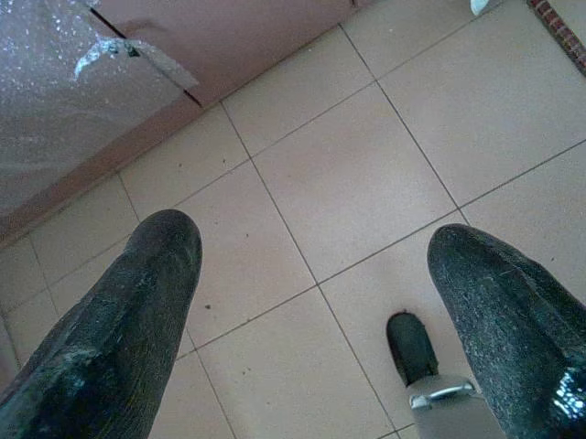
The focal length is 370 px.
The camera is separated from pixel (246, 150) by 765 mm.
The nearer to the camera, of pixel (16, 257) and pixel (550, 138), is pixel (550, 138).
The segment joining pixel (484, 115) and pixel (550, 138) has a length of 114 mm.
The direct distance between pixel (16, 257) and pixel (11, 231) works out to 79 mm.
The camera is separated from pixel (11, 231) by 859 mm.
